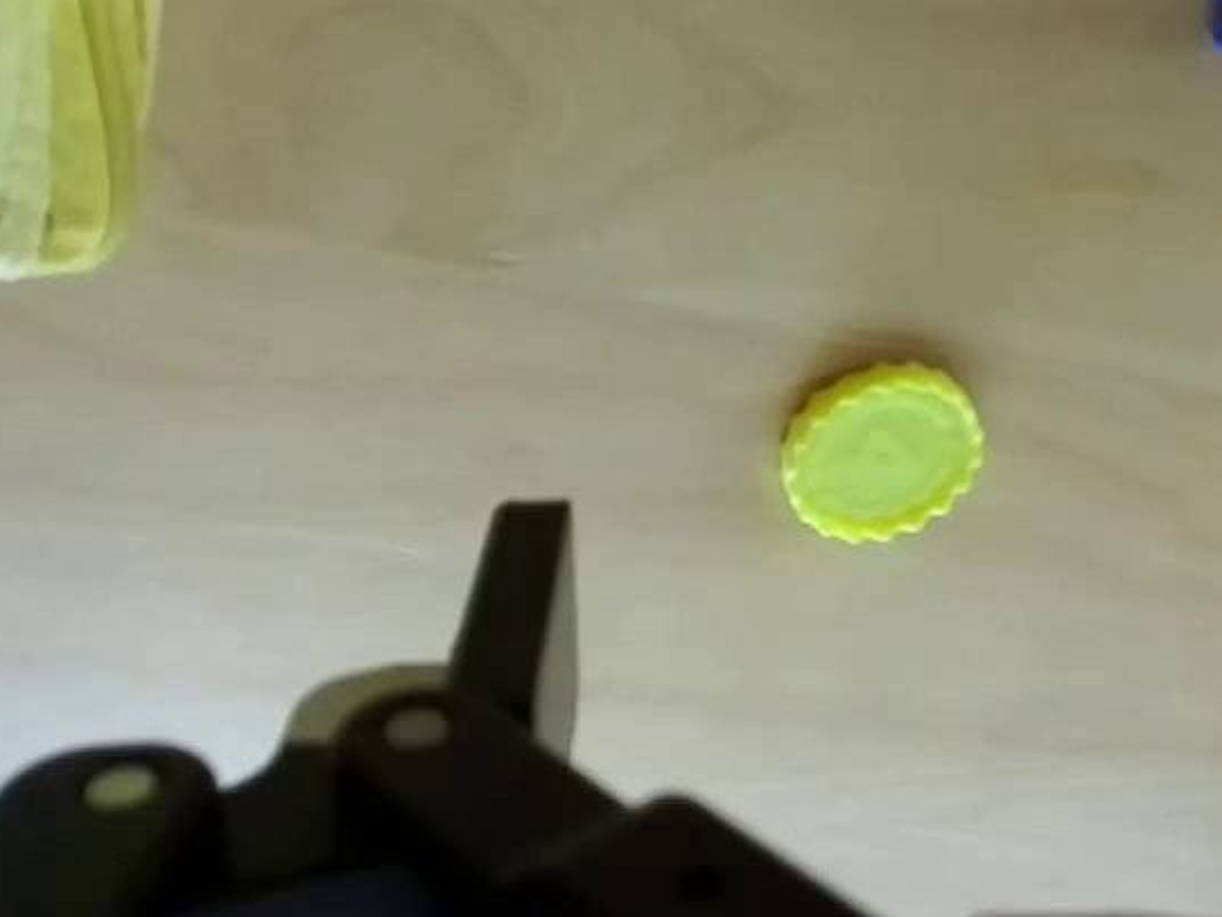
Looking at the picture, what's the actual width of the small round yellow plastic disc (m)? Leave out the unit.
0.032
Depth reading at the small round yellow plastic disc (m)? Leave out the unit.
0.254
